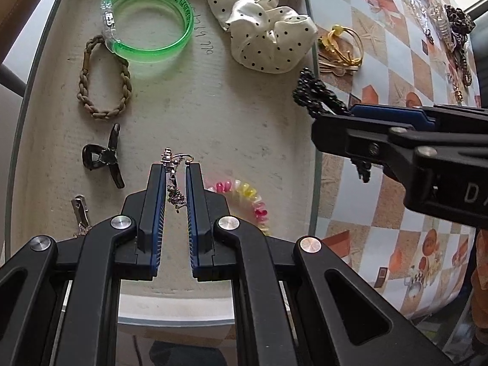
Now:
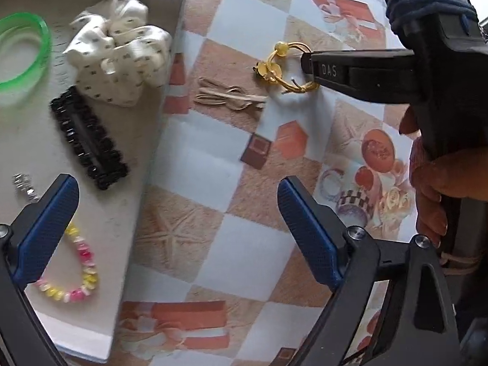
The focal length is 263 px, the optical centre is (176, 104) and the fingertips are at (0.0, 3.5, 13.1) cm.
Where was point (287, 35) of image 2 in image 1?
[353, 22]
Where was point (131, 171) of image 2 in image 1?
[285, 129]
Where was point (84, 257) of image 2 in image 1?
[261, 215]
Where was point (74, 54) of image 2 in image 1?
[245, 24]
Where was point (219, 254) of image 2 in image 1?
[344, 189]
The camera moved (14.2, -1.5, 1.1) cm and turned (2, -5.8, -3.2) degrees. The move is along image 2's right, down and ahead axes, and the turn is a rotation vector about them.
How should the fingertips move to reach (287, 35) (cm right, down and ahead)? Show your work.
Same point in image 1: (353, 22)
Lens distortion: too large to triangulate
Depth by eye: about 22.5 cm
Right of the camera: about 10.4 cm
Down from the camera: about -6.5 cm
Offset = (right, down, depth) - fingertips = (10.4, -6.5, 22.5) - (0.0, 3.5, 13.1) = (10.4, -10.0, 9.4) cm
Between the fingers? no
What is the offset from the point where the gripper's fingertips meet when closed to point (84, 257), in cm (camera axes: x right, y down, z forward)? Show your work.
Same point in image 1: (261, 215)
Lens distortion: too large to triangulate
Depth by eye: about 15.8 cm
Right of the camera: about -6.6 cm
Down from the camera: about 11.0 cm
Offset = (right, down, depth) - fingertips = (-6.6, 11.0, 15.8) - (0.0, 3.5, 13.1) = (-6.6, 7.5, 2.7) cm
Between the fingers? no
